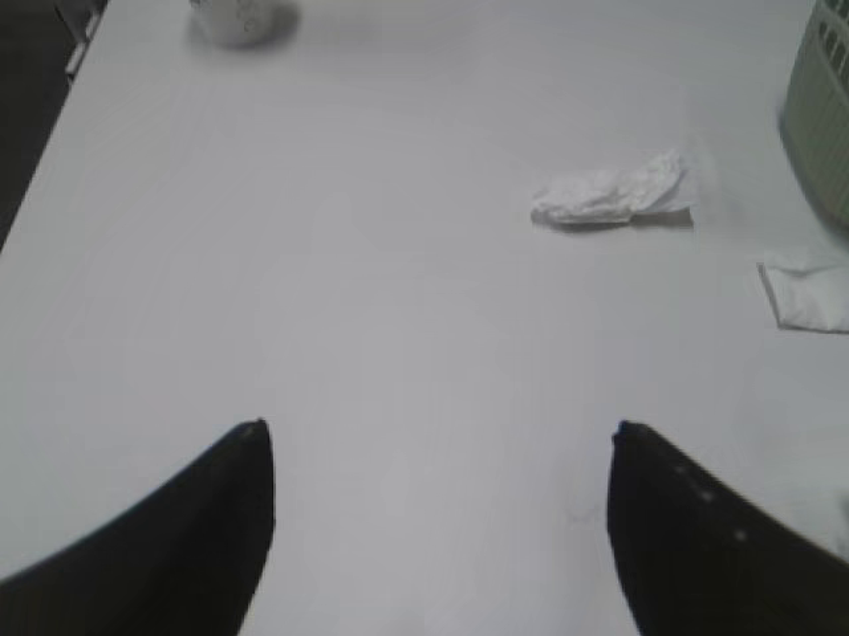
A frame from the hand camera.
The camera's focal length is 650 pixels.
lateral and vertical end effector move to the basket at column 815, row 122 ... 237 mm to the right; 33 mm up
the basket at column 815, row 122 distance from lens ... 410 mm
